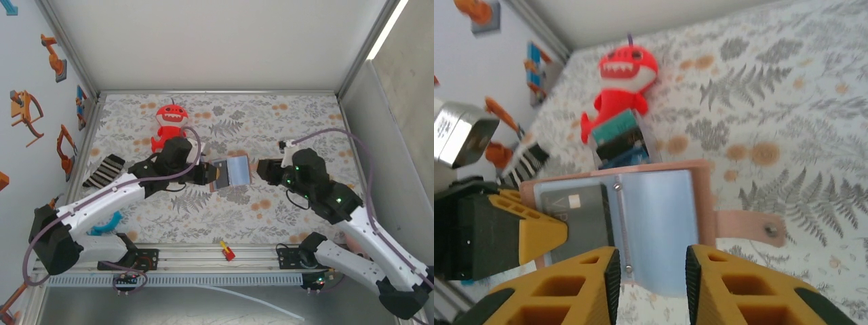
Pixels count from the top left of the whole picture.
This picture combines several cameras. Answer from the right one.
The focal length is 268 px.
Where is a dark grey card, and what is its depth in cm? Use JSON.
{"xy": [576, 216], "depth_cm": 22.0}
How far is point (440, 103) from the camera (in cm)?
18.5
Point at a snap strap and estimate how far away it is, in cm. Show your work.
Position in the image: (749, 227)
Endpoints: (716, 223), (785, 231)
Apparent size = sqrt((785 - 716)^2 + (231 - 223)^2) = 69 px
Actual size: about 4.7 cm
Depth = focal length * actual size / apparent size = 268 * 4.7 / 69 = 18.3 cm
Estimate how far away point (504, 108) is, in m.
0.78
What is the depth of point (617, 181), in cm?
21.5
